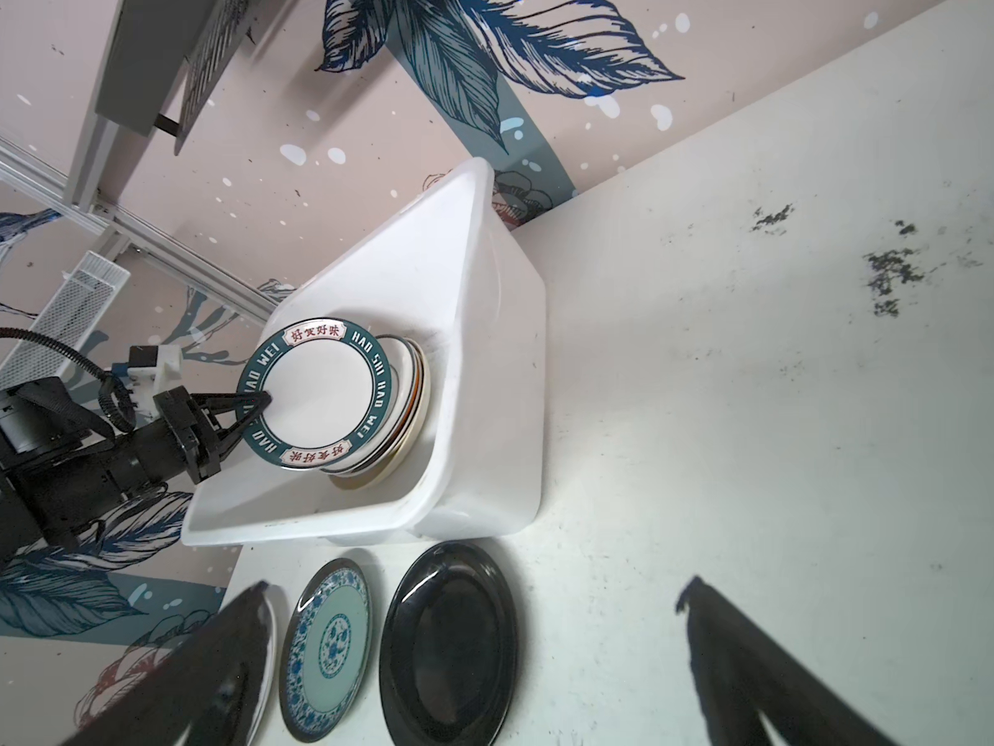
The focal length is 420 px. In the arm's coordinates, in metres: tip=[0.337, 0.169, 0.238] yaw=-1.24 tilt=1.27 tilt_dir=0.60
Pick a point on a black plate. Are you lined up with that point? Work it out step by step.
Black plate: pixel (450, 633)
Going straight down, the gripper lands at: (743, 680)
Gap right in the image ≈ -0.212 m
Gap up in the image ≈ 0.043 m
Image right, in the arm's axes = (cos(yaw), sin(yaw)) = (cos(-1.24), sin(-1.24)) = (0.325, -0.946)
Image up, in the arm's axes = (-sin(yaw), cos(yaw)) = (0.946, 0.325)
Move = gap right × image right + gap up × image up = -0.212 × (0.325, -0.946) + 0.043 × (0.946, 0.325) = (-0.028, 0.215) m
Goal = tip + move = (0.337, 0.169) + (-0.028, 0.215) = (0.309, 0.384) m
Length of the move = √((-0.028)² + 0.215²) = 0.217 m
Lined up (within 0.02 m)? 0.217 ≥ 0.02, so no
